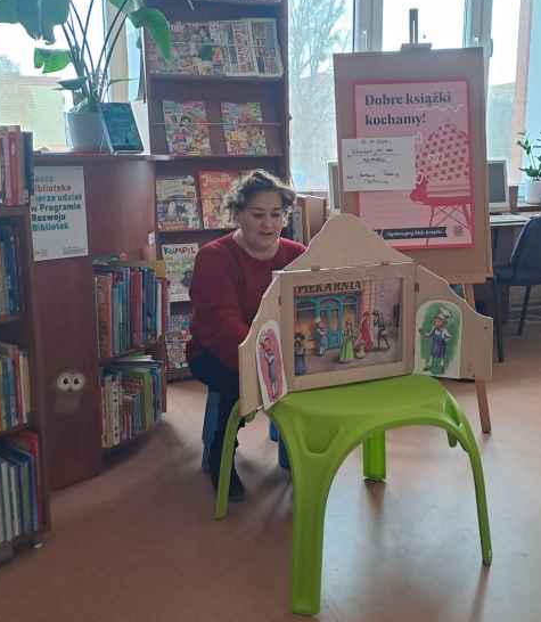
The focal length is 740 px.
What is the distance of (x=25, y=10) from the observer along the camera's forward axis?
96.2 inches

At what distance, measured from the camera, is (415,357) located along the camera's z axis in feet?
7.30

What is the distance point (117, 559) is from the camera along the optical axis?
6.79 feet

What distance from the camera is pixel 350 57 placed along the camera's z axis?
258 cm

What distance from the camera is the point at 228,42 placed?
358cm

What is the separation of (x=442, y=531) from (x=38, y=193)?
1.60m

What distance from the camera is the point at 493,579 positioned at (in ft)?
6.40

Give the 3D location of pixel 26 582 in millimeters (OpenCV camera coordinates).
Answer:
(-647, 722, 1966)

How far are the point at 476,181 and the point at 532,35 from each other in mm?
2608

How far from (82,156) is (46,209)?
21 cm

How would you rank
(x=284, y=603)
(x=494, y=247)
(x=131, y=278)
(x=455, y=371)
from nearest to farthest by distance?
(x=284, y=603)
(x=455, y=371)
(x=131, y=278)
(x=494, y=247)

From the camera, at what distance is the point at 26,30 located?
2.51 metres

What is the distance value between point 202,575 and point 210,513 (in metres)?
0.36

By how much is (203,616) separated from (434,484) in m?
1.01

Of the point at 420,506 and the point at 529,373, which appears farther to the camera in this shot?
the point at 529,373

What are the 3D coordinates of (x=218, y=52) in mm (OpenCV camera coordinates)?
(-252, -1242, 3570)

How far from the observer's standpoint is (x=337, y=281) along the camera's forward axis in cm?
206

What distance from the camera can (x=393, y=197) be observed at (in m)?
2.63

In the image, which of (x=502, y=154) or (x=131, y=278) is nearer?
(x=131, y=278)

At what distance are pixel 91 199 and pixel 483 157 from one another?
1406 mm

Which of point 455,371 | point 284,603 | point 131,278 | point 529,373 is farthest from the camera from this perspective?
point 529,373

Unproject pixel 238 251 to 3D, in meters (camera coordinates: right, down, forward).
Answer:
(-0.10, -0.19, 2.39)

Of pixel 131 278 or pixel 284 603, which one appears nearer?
pixel 284 603
